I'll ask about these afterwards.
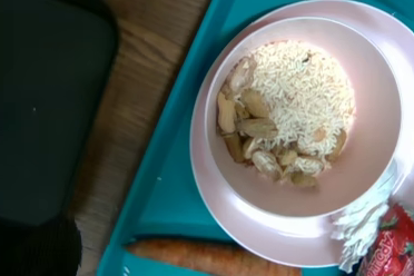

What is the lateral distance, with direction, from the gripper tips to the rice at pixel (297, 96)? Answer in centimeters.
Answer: 2.9cm right
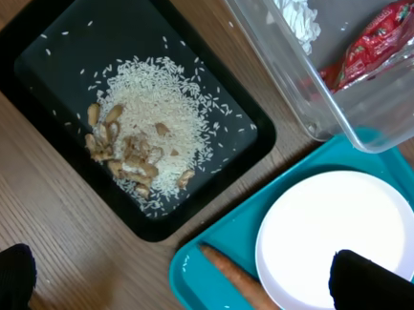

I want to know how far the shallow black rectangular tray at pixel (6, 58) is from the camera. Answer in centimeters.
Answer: 33.6cm
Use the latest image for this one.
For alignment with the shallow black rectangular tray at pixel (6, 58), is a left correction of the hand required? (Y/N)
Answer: Y
